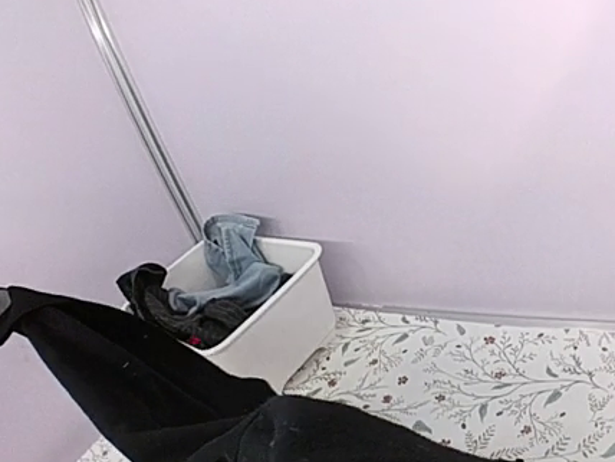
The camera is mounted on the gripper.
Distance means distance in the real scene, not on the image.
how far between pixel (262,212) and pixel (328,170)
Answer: About 20.5 cm.
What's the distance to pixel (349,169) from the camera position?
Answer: About 75.7 cm.
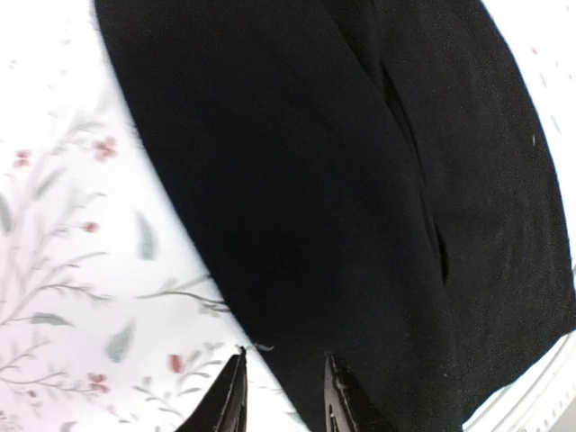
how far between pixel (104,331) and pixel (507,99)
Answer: About 29.3 cm.
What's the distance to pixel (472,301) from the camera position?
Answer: About 15.4 cm.
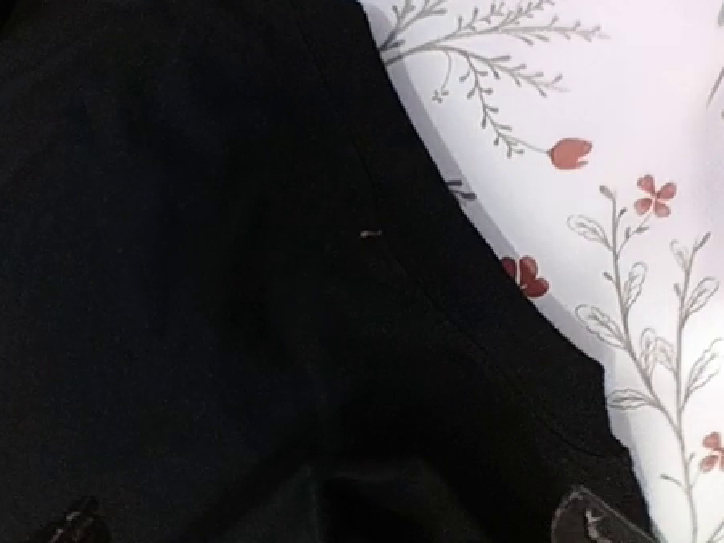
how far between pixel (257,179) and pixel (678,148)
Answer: About 12.8 cm.
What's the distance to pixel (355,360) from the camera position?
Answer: About 16.6 cm.
